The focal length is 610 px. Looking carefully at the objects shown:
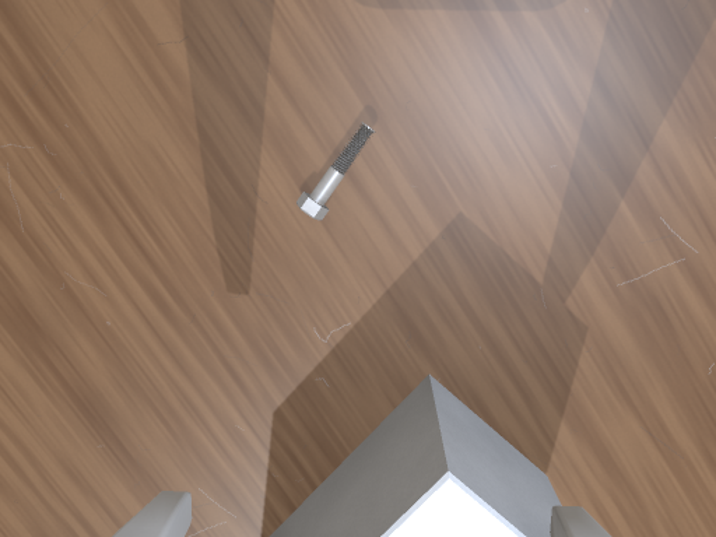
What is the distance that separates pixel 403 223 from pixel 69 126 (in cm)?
10.1

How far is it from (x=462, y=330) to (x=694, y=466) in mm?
86

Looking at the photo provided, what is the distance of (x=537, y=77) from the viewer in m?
0.169

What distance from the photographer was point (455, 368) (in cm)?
18.8

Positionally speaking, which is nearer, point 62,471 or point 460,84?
point 460,84

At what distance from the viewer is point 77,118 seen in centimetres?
17.6

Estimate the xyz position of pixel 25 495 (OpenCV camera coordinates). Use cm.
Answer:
(-11.0, 7.6, 20.3)

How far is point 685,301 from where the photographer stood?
181 mm

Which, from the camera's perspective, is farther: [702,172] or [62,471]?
[62,471]

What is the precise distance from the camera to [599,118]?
171 mm

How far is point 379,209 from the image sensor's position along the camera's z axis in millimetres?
179

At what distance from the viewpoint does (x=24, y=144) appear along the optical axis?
0.179 m

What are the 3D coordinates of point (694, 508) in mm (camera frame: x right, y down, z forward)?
(107, 76, 195)

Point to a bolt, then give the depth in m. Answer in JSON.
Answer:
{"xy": [333, 176], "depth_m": 0.171}

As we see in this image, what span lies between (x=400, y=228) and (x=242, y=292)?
52mm

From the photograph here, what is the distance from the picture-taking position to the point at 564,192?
0.175 meters
